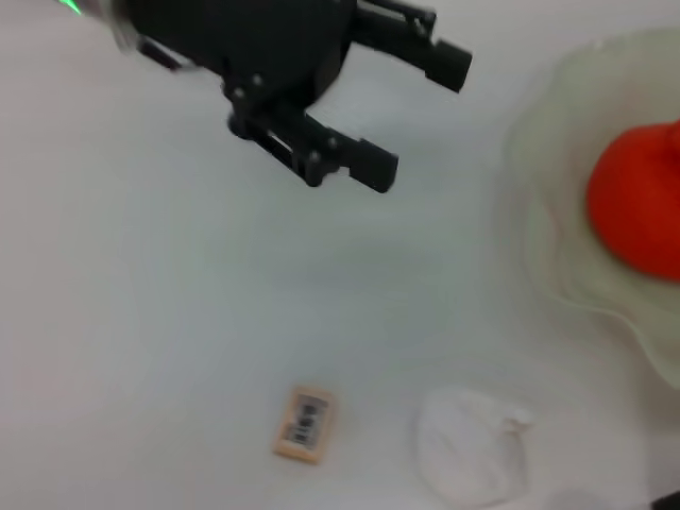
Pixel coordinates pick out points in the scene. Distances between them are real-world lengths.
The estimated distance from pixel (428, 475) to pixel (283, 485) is 6.7 centimeters.
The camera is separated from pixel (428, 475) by 29.9 centimeters.
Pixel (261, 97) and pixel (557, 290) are 18.9 centimeters apart.
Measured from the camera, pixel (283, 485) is 29.8 centimeters away.
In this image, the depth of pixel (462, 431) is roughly 31.0 centimeters.
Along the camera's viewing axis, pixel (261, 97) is 26.4 centimeters out.
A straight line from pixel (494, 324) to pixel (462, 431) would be 6.0 centimeters long.
